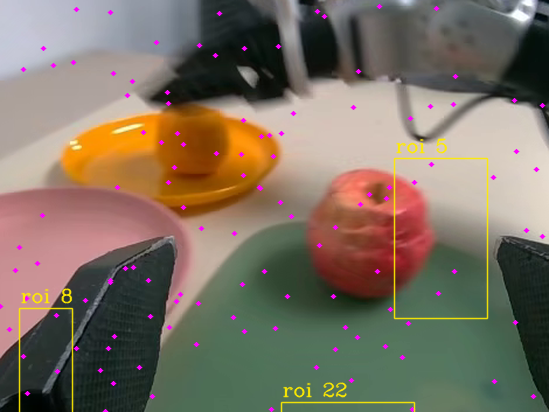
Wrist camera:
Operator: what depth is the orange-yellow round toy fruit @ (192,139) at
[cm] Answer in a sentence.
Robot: The range from the camera to the orange-yellow round toy fruit @ (192,139) is 38.7 cm.
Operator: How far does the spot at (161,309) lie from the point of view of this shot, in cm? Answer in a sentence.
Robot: Seen from the camera, the spot at (161,309) lies at a depth of 9.1 cm.
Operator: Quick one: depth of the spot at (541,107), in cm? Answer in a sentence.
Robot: The distance between the lens and the spot at (541,107) is 31.2 cm.
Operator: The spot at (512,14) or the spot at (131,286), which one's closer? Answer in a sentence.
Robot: Comparing the spot at (131,286) with the spot at (512,14), the nearer to the camera is the spot at (131,286).
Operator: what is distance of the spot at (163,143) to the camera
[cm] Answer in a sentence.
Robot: The spot at (163,143) sits 39.5 cm from the camera.
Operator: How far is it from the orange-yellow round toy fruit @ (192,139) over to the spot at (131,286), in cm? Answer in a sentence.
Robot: A string stretched from the orange-yellow round toy fruit @ (192,139) to the spot at (131,286) would measure 31.9 cm.
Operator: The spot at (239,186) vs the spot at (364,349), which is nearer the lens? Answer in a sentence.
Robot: Of the spot at (239,186) and the spot at (364,349), the camera is closer to the spot at (364,349).
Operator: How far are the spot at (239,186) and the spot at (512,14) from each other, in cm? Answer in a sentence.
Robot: The distance of the spot at (239,186) from the spot at (512,14) is about 22.6 cm.
